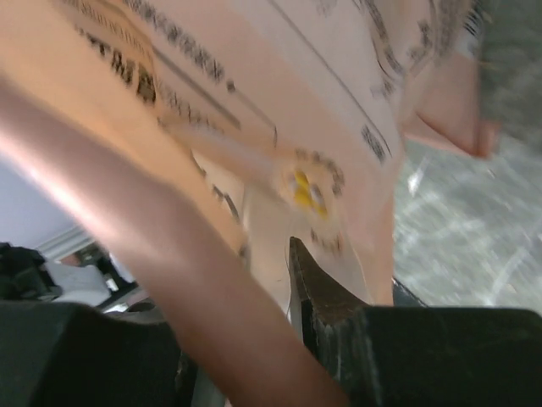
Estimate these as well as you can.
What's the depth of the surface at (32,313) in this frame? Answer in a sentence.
The camera is separated from the surface at (32,313) by 0.033 metres.
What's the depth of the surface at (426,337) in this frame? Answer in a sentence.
The camera is separated from the surface at (426,337) by 0.032 metres.
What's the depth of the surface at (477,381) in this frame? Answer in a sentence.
The camera is separated from the surface at (477,381) by 0.029 metres.
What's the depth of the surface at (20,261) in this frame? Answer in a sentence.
The camera is separated from the surface at (20,261) by 0.368 metres.
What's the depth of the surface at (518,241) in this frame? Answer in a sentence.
The camera is separated from the surface at (518,241) by 0.205 metres.
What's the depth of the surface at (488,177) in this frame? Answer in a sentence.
The camera is separated from the surface at (488,177) by 0.202 metres.
